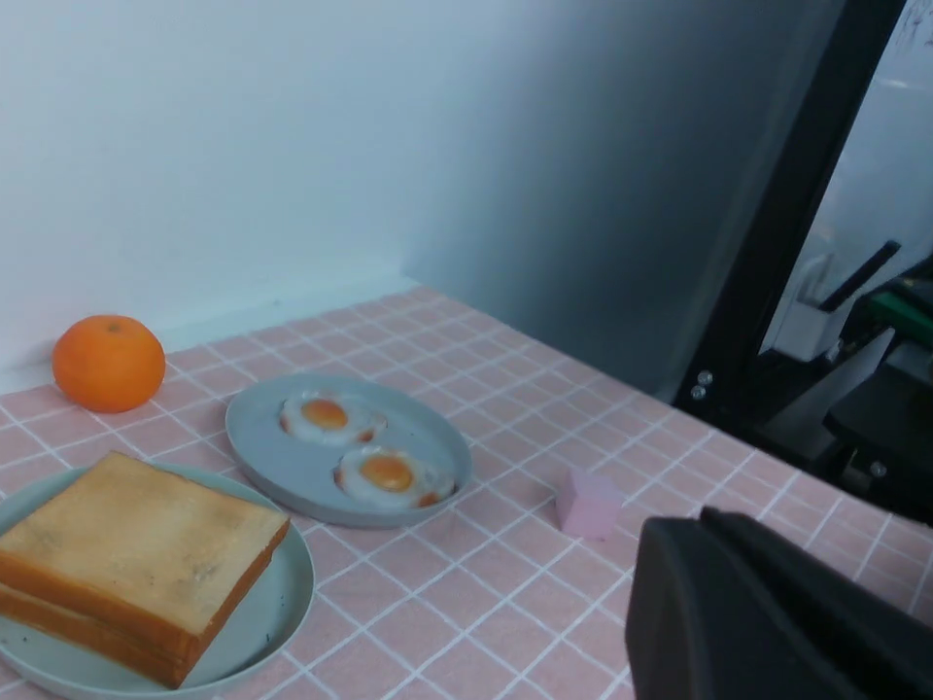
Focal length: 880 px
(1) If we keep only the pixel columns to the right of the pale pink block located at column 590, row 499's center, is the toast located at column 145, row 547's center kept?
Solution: No.
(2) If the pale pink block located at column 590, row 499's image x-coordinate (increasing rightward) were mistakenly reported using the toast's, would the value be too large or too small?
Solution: Too small.
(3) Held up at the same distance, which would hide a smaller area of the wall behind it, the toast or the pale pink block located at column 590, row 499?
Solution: The pale pink block.
